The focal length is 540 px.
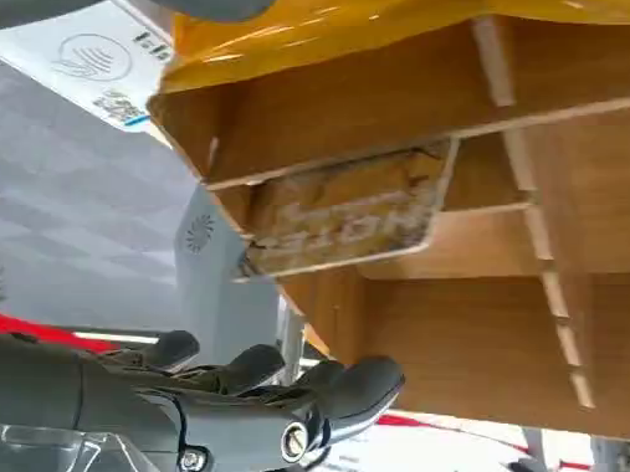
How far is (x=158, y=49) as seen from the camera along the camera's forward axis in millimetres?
198

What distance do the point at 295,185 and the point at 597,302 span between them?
135 millimetres

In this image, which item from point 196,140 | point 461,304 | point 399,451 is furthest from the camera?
point 399,451

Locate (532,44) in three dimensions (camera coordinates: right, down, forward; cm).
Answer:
(4.9, -4.4, 13.3)

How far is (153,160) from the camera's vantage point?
2086 mm

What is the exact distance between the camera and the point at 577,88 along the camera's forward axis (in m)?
0.124

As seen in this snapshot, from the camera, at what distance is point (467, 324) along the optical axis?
0.793 ft

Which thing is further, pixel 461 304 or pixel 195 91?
pixel 461 304

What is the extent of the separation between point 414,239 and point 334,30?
5.7 cm

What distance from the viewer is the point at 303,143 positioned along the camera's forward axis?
16.1cm

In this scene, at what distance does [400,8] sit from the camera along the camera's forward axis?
125 mm

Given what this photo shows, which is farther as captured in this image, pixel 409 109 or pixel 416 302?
pixel 416 302

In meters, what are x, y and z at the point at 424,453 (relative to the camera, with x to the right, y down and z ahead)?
(1.041, 2.126, 5.354)

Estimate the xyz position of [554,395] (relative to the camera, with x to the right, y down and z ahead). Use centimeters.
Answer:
(8.9, 6.0, 21.4)

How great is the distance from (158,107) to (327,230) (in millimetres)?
73

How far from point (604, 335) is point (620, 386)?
1.9 centimetres

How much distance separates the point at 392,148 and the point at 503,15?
38 millimetres

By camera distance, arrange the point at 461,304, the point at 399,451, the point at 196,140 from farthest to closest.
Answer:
the point at 399,451, the point at 461,304, the point at 196,140

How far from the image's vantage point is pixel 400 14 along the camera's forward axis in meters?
0.125

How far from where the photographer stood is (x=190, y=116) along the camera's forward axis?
175mm

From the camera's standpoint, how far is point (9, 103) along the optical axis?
1.748 metres

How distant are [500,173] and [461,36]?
1.46 inches

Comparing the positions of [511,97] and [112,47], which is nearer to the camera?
[511,97]
